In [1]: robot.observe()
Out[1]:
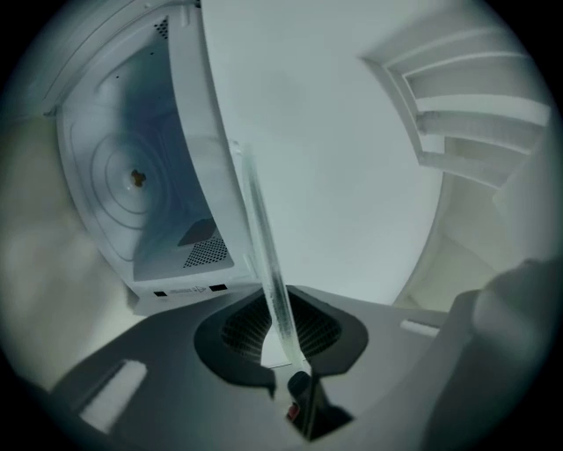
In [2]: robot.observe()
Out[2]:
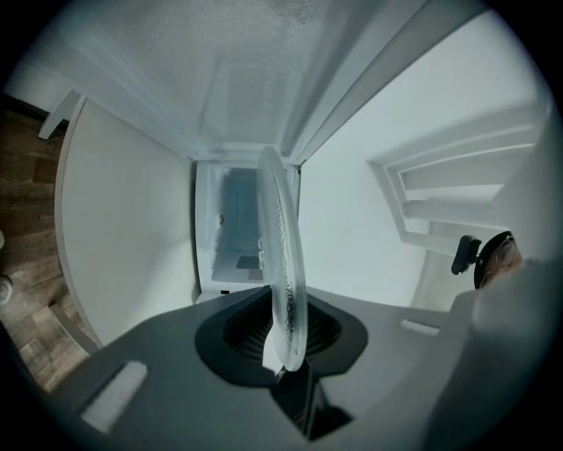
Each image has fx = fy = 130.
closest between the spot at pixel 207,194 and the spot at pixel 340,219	The spot at pixel 207,194.
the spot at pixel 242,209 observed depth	20.1 inches.
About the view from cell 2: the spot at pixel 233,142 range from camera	7.8 inches.
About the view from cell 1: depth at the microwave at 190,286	5.7 inches.
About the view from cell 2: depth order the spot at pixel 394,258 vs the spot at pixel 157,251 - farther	The spot at pixel 394,258.
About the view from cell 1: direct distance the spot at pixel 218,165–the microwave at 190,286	6.1 inches.
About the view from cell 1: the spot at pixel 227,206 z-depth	4.2 inches.
